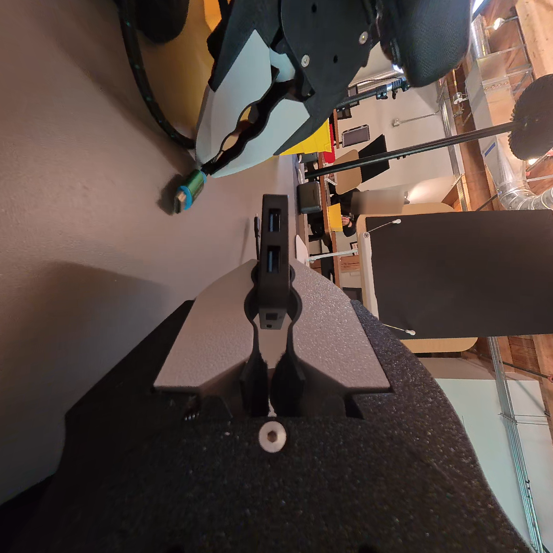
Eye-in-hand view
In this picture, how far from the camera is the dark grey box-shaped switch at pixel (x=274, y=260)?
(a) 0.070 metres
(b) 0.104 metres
(b) 0.104 metres
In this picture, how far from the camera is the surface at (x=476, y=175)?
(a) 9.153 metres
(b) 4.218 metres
(b) 4.218 metres
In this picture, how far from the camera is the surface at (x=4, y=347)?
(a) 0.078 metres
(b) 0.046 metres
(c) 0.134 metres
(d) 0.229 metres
(a) 0.078 metres
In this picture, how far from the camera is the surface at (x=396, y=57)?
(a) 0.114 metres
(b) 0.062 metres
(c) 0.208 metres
(a) 0.114 metres
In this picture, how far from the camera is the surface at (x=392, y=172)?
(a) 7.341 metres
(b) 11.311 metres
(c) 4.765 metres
(c) 4.765 metres
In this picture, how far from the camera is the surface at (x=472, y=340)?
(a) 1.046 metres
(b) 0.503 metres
(b) 0.503 metres
